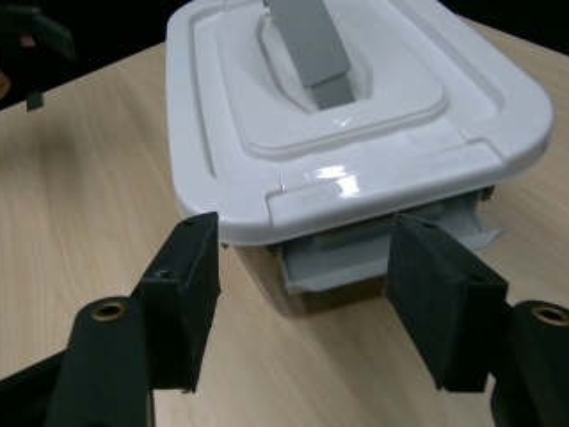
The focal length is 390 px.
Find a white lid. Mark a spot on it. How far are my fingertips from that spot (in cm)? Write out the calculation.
Where the fingertips would meet: at (297, 243), depth: about 11.2 cm
White lid: at (299, 169), depth: about 16.9 cm
Forward = object depth - fingertip depth = 16.9 - 11.2 = 5.7 cm
Right of the fingertips: about 0.6 cm
Down from the fingertips: about -2.8 cm
Straight-line distance = sqrt(forward^2 + right^2 + down^2) = sqrt(5.7^2 + 0.6^2 + (-2.8)^2) = 6.4 cm
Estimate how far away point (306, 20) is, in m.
0.18
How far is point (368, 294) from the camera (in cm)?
26.4
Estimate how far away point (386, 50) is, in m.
0.21
